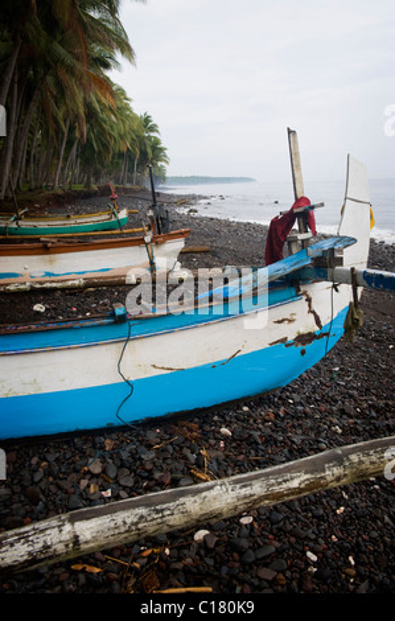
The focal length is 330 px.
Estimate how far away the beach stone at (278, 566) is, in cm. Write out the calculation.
Edges: (269, 566), (286, 566)
True size: about 14.0 cm
Size in the image = 286 - 269 = 17 px
Depth = focal length * true size / size in the image = 330 * 14.0 / 17 = 271.8 cm
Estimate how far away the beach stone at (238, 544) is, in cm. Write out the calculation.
Edges: (229, 544), (249, 544)
True size: about 15.8 cm
Size in the image = 249 - 229 = 20 px
Depth = focal length * true size / size in the image = 330 * 15.8 / 20 = 260.7 cm
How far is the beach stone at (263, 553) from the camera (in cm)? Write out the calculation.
Edges: (254, 555), (275, 547)
True size: about 17.7 cm
Size in the image = sqrt((275 - 254)^2 + (555 - 547)^2) = 22 px
Depth = focal length * true size / size in the image = 330 * 17.7 / 22 = 265.5 cm
